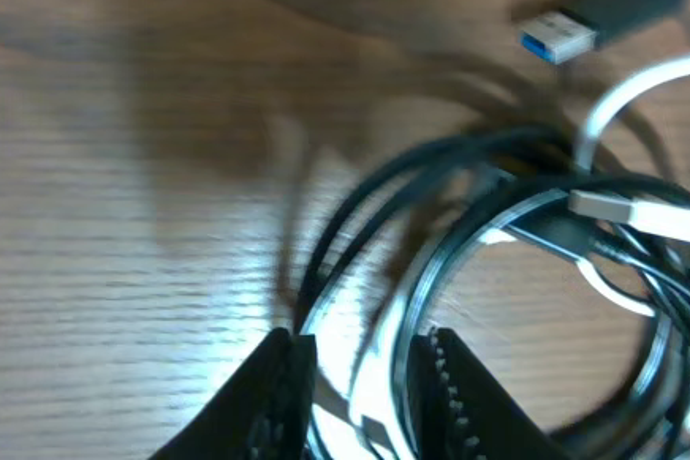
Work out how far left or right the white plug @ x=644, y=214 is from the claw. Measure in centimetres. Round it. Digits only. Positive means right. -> 6
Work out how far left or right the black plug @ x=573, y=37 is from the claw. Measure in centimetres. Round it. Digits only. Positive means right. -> 5
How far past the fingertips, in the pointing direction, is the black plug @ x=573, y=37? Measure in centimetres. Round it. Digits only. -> 5
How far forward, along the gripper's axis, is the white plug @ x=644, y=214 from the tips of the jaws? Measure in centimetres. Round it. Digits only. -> 2
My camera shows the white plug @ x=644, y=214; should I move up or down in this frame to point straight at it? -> up
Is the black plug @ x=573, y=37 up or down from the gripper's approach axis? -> up
